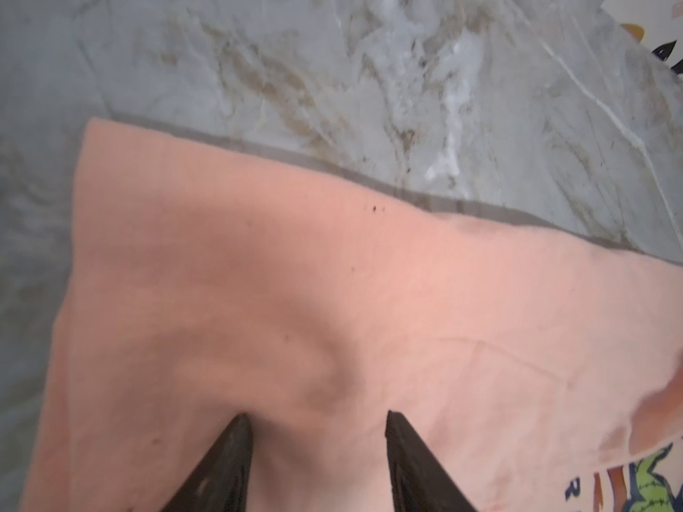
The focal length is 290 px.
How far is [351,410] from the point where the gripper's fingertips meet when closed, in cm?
2.4

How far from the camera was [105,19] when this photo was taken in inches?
3.67

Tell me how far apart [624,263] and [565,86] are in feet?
0.411

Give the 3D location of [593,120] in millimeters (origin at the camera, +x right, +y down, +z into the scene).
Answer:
(192, -97, 244)

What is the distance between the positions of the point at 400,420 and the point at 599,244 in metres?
0.216

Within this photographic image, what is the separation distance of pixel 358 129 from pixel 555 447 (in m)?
0.186

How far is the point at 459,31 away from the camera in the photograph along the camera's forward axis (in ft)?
0.601

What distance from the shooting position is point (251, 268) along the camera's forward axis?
102 mm

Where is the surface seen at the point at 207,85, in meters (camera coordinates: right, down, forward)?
(-0.051, -0.060, 0.106)

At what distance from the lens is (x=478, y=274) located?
5.93 inches

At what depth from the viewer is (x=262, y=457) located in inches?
3.77

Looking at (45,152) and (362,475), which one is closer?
(45,152)

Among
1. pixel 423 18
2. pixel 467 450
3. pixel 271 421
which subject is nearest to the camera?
pixel 271 421

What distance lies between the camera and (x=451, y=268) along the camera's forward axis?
0.143 metres

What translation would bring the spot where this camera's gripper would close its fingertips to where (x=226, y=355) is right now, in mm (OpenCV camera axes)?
(-31, -23, 3)

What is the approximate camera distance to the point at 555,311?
175 mm

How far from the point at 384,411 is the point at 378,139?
113 millimetres

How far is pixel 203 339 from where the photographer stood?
9.2 centimetres

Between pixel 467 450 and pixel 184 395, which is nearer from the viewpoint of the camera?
pixel 184 395

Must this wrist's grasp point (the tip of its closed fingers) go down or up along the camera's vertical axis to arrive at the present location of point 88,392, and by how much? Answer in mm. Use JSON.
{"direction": "up", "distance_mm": 18}

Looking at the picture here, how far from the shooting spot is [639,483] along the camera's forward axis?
19.2 centimetres

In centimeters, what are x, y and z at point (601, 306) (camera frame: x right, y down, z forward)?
(16.3, 3.0, 19.6)

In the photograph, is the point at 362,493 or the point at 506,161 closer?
the point at 362,493

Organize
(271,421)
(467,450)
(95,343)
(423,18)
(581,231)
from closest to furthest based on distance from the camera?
1. (95,343)
2. (271,421)
3. (467,450)
4. (423,18)
5. (581,231)

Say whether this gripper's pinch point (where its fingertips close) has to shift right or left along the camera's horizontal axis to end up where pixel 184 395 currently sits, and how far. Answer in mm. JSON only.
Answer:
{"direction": "left", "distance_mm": 42}

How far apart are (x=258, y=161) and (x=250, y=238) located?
0.093ft
